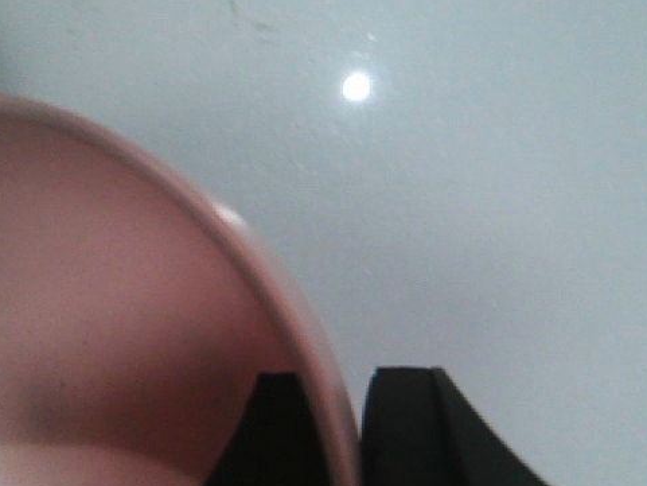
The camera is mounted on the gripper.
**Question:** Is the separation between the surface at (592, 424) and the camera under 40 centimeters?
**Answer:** Yes.

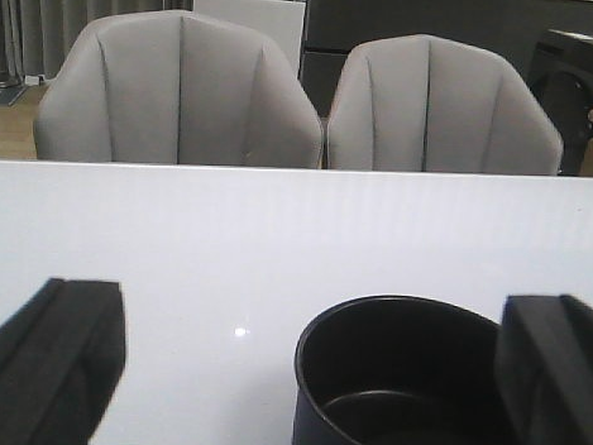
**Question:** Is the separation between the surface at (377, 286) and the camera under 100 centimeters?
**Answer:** Yes.

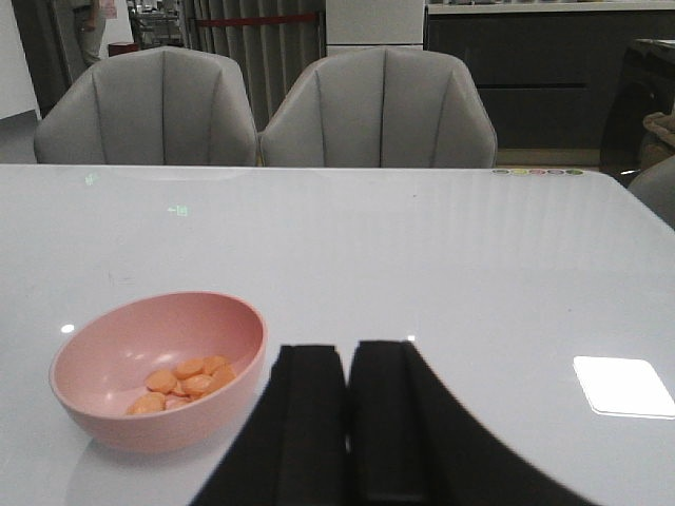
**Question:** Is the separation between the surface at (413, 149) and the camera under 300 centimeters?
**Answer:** Yes.

